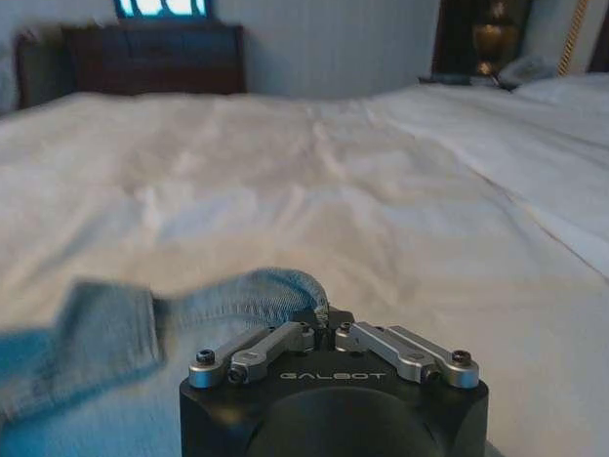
Straight-line distance, the surface at (297, 113) to the surface at (149, 44): 1.90 m.
Judging by eye, the surface at (311, 86) is 3.18 m from the camera.
The surface at (149, 44) lies at roughly 2.51 m from the camera.
Looking at the surface at (321, 202) and the surface at (297, 113), what sits nearer the lens is the surface at (321, 202).
From the surface at (270, 17) to the surface at (221, 8) it is 0.38 m.
The distance from the surface at (311, 86) to the surface at (97, 253) is 3.01 m.
Relative to the camera, the surface at (97, 253) sits at a depth of 0.45 m.
The camera's distance to the surface at (221, 8) comes out to 2.86 m.
